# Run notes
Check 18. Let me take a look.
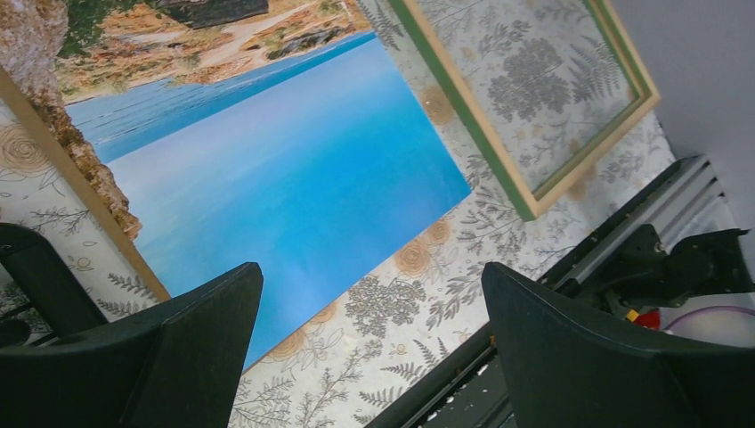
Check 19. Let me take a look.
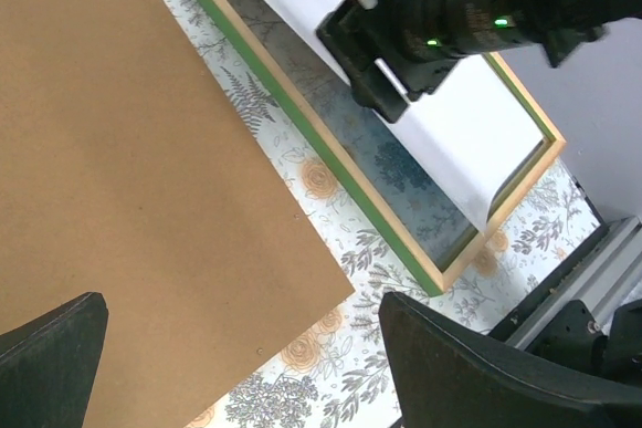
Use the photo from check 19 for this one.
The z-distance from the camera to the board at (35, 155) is 38.5 cm.
